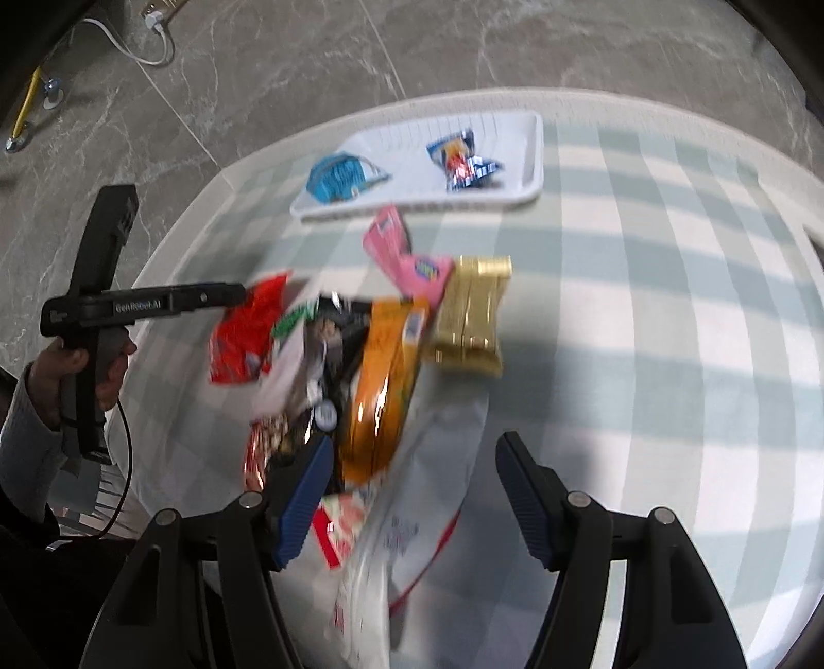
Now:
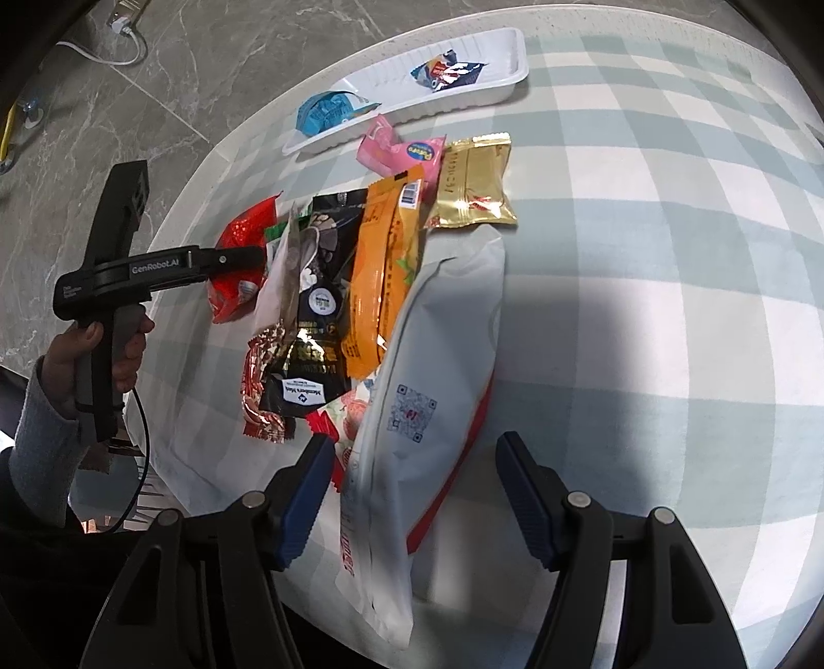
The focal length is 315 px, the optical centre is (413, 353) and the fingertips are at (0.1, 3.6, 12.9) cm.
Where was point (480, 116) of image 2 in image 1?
[487, 221]
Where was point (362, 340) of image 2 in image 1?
[358, 449]
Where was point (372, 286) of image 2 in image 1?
[371, 405]
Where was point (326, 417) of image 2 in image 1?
[323, 511]
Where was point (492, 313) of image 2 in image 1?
[470, 459]
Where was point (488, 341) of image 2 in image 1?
[464, 480]
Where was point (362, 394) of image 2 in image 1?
[357, 503]
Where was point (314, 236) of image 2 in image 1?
[321, 349]
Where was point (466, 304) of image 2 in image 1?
[451, 453]
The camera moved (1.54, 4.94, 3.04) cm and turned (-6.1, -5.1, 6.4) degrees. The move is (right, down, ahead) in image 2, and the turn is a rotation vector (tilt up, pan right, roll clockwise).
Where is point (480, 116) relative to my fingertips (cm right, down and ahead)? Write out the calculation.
Match in image 1: (487, 221)
Lens distortion: too large to triangulate
Estimated depth: about 20.3 cm
Right of the camera: about 5.6 cm
Down from the camera: about -19.8 cm
From the fingertips = (right, down, depth) - fingertips = (5.6, -19.8, 20.3) - (0.1, 3.6, 12.9) = (5.5, -23.4, 7.4) cm
Would the fingertips close on that exact spot? no
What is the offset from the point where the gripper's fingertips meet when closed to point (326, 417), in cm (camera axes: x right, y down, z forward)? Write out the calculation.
Match in image 1: (323, 511)
Lens distortion: too large to triangulate
Estimated depth: about 15.0 cm
Right of the camera: about -4.3 cm
Down from the camera: about 3.2 cm
From the fingertips = (right, down, depth) - fingertips = (-4.3, 3.2, 15.0) - (0.1, 3.6, 12.9) = (-4.4, -0.4, 2.1) cm
Would the fingertips close on that exact spot? no
